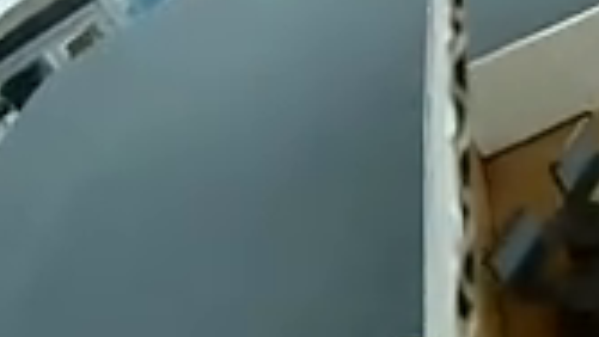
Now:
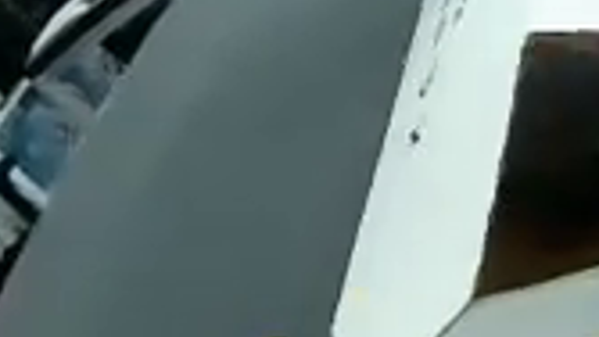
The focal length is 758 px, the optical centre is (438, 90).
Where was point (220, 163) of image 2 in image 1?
[136, 270]
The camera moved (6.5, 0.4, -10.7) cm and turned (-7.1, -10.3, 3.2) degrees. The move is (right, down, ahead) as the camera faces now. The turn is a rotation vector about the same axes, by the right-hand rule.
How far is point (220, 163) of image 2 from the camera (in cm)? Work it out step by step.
In image 1: (136, 270)
Lens distortion: too large to triangulate
Depth by eye ≈ 51.1 cm
